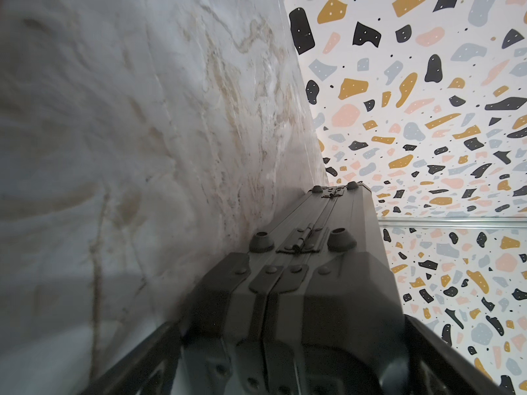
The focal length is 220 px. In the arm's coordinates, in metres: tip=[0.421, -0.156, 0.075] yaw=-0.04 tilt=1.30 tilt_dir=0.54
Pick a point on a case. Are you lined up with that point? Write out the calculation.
Case: pixel (321, 239)
Spot straight below the gripper: (175, 314)
Gap right in the picture ~ 0.051 m
Gap up in the picture ~ 0.034 m
Picture right, in the arm's axes = (cos(yaw), sin(yaw)) = (cos(-0.04), sin(-0.04)) = (0.999, -0.040)
Picture up, in the arm's axes = (-sin(yaw), cos(yaw)) = (0.040, 0.999)
Move = gap right * picture right + gap up * picture up = 0.051 * (0.999, -0.040) + 0.034 * (0.040, 0.999) = (0.052, 0.032) m
New position = tip + move = (0.421, -0.156) + (0.052, 0.032) = (0.473, -0.124) m
Distance to move = sqrt(0.052**2 + 0.032**2) = 0.061 m
Lined up (within 0.02 m)? 0.061 >= 0.02, so no
